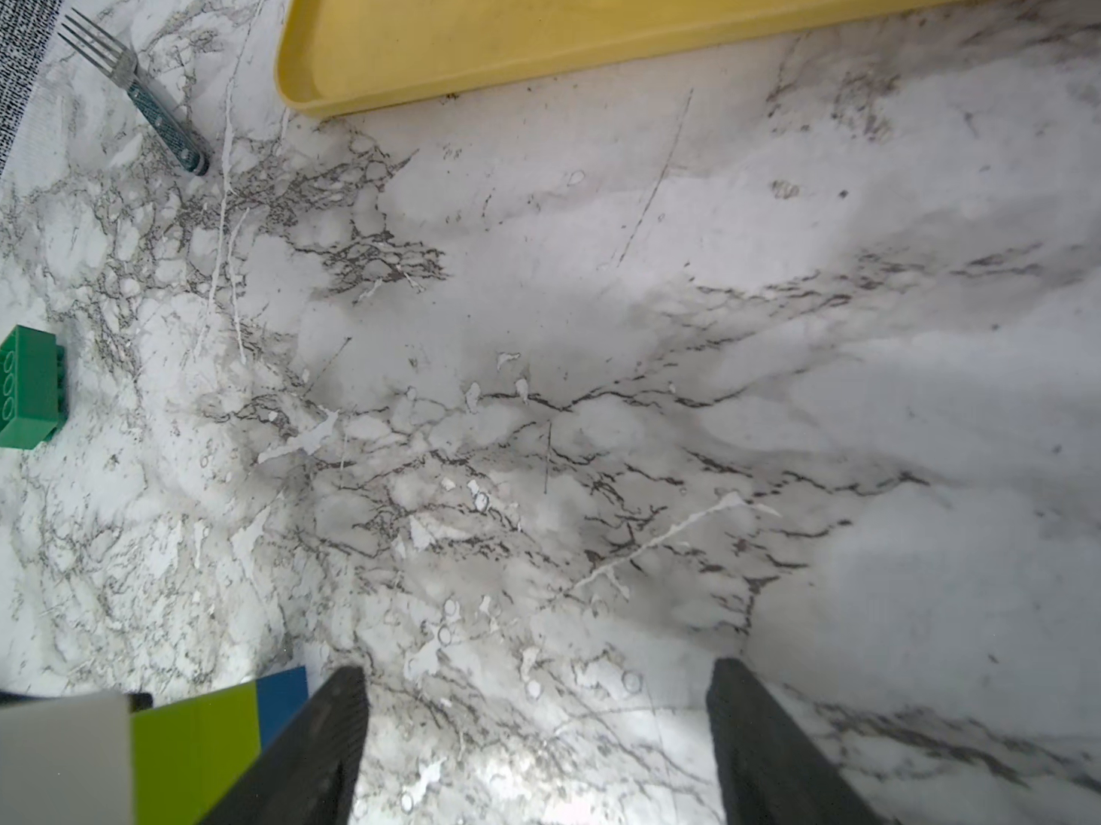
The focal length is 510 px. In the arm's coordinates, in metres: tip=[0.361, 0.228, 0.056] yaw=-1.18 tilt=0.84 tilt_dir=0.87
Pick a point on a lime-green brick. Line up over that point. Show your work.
Lime-green brick: at (193, 738)
Where the gripper would land: (615, 656)
Offset right in the image: about -0.113 m
Offset up in the image: about -0.025 m
Image right, in the arm's axes = (cos(yaw), sin(yaw)) = (cos(-1.18), sin(-1.18)) = (0.381, -0.925)
Image up, in the arm's axes = (-sin(yaw), cos(yaw)) = (0.925, 0.381)
Move = offset right * image right + offset up * image up = -0.113 * (0.381, -0.925) + (-0.025) * (0.925, 0.381) = (-0.066, 0.095) m
Target = tip + move = (0.361, 0.228) + (-0.066, 0.095) = (0.295, 0.323) m
Distance to move = sqrt((-0.066)^2 + 0.095^2) = 0.116 m
Lined up before the move (within 0.02 m)? 0.116 >= 0.02, so no
